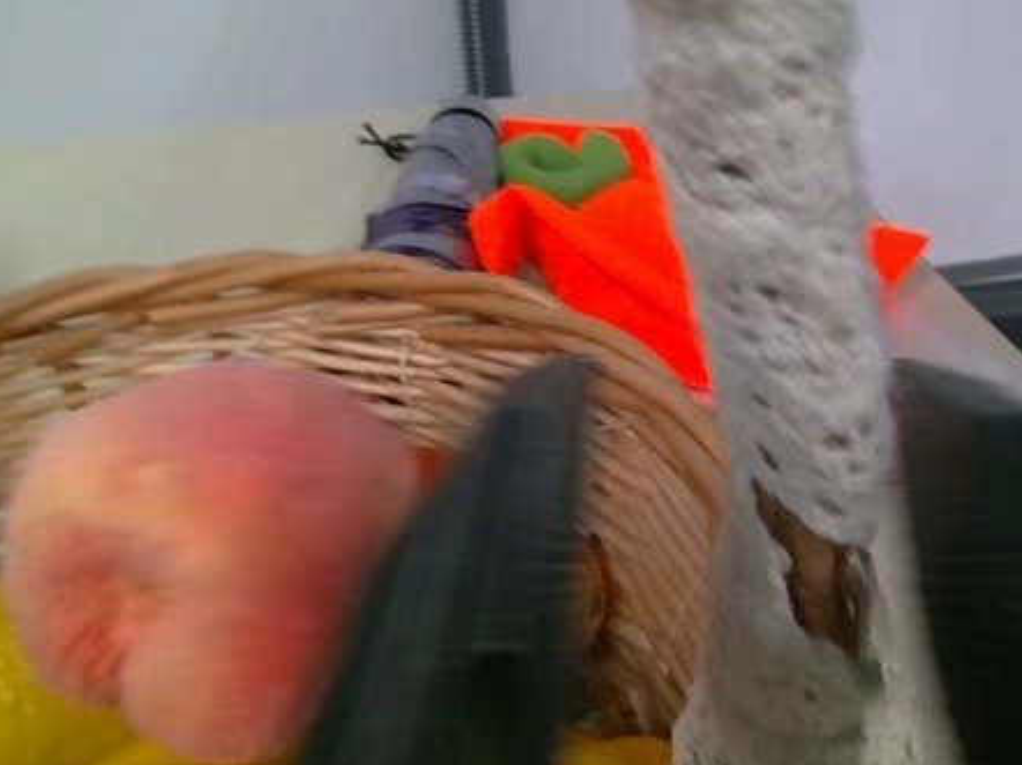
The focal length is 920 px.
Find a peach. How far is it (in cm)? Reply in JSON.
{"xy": [202, 521], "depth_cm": 13.9}
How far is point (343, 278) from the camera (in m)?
0.220
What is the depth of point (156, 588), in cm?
13.8
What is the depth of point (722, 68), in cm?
6.7
